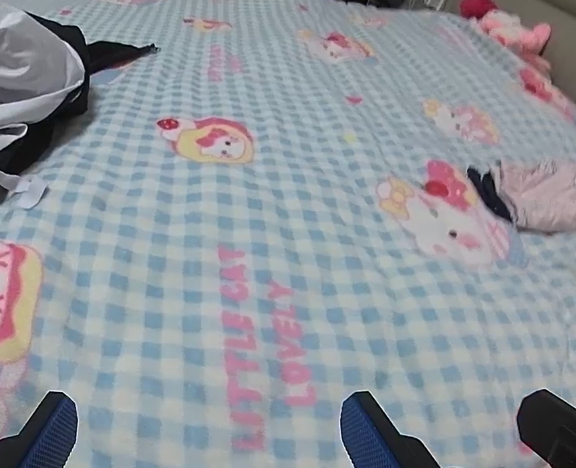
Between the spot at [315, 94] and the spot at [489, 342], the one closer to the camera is the spot at [489, 342].
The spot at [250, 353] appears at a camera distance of 27.2 cm.
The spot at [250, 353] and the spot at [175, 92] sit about 44.3 cm from each other.
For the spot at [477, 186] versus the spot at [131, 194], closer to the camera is the spot at [131, 194].
